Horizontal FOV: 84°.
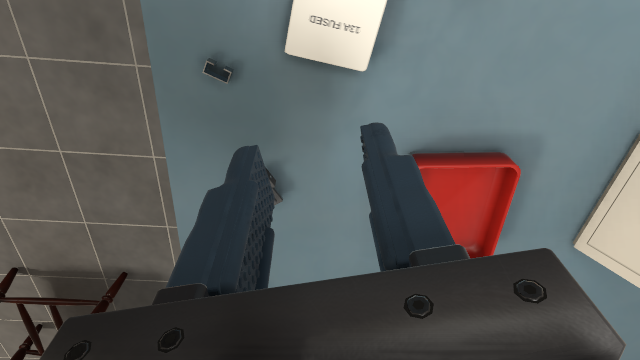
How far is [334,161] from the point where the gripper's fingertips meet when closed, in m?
0.115

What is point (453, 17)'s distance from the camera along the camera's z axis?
21.6 cm

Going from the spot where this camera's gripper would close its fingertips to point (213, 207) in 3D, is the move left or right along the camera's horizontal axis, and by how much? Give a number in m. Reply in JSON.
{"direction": "left", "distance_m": 0.031}

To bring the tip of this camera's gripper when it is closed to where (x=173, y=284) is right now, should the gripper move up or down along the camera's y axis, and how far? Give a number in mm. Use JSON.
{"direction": "down", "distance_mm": 33}

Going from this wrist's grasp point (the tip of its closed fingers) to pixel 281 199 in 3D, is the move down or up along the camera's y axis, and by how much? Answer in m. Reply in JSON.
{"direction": "down", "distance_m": 0.022}

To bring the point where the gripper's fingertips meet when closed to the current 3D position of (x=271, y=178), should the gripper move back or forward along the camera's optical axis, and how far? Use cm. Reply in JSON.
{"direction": "forward", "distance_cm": 11.6}

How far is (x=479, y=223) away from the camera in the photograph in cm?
29.7

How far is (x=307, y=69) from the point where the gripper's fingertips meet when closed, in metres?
0.101

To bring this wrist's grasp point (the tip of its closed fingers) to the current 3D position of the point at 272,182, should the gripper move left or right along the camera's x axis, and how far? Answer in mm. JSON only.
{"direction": "left", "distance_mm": 33}

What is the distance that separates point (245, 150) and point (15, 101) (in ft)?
4.215

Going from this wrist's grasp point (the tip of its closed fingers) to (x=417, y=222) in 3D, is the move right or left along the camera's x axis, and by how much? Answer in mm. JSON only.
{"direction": "right", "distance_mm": 26}

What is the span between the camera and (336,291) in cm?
6.5

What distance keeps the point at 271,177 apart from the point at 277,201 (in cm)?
1.9

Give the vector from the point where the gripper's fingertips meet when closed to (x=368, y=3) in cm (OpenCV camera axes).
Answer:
(2.9, -8.9, 4.2)

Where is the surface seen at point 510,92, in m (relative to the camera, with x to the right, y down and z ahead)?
(0.128, -0.059, 0.241)

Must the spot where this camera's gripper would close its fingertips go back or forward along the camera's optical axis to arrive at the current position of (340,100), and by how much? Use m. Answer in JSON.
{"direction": "forward", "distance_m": 0.089}

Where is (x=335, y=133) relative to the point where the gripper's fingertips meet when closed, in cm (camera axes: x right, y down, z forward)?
(1.3, -2.6, 10.2)

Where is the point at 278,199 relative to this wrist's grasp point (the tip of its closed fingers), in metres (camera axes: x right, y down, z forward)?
(-0.029, 0.022, 0.120)

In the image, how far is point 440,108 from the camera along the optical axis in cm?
24.7
